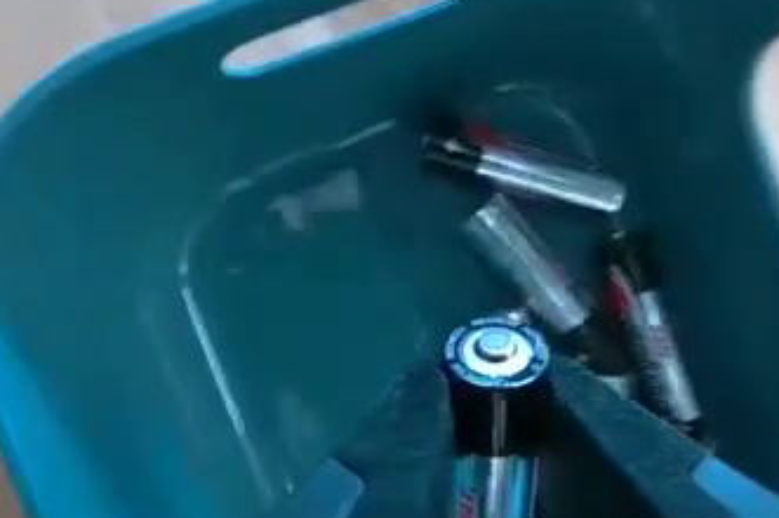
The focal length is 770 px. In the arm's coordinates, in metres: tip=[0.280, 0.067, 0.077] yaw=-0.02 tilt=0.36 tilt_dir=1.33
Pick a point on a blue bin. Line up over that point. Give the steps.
Blue bin: at (109, 234)
Where the gripper would land: (501, 388)
Error right in the picture ≈ -0.071 m
Error up in the picture ≈ 0.023 m
Picture right, in the arm's axes = (cos(yaw), sin(yaw)) = (cos(-0.02), sin(-0.02)) = (1.000, -0.020)
Picture up, in the arm's axes = (-sin(yaw), cos(yaw)) = (0.020, 1.000)
Move = error right * picture right + error up * picture up = -0.071 * (1.000, -0.020) + 0.023 * (0.020, 1.000) = (-0.071, 0.024) m
Goal = tip + move = (0.280, 0.067) + (-0.071, 0.024) = (0.209, 0.091) m
Length of the move = sqrt((-0.071)^2 + 0.024^2) = 0.075 m
Lined up before moving (within 0.02 m)? 0.075 >= 0.02, so no
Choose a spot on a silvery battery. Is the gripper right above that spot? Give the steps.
Silvery battery: at (488, 507)
Where the gripper would land: (501, 388)
Error right in the picture ≈ -0.003 m
Error up in the picture ≈ -0.016 m
Picture right, in the arm's axes = (cos(yaw), sin(yaw)) = (cos(-0.02), sin(-0.02)) = (1.000, -0.020)
Picture up, in the arm's axes = (-sin(yaw), cos(yaw)) = (0.020, 1.000)
Move = error right * picture right + error up * picture up = -0.003 * (1.000, -0.020) + (-0.016) * (0.020, 1.000) = (-0.003, -0.016) m
Goal = tip + move = (0.280, 0.067) + (-0.003, -0.016) = (0.277, 0.051) m
Length of the move = sqrt((-0.003)^2 + (-0.016)^2) = 0.016 m
Lined up (within 0.02 m)? 0.016 < 0.02, so yes
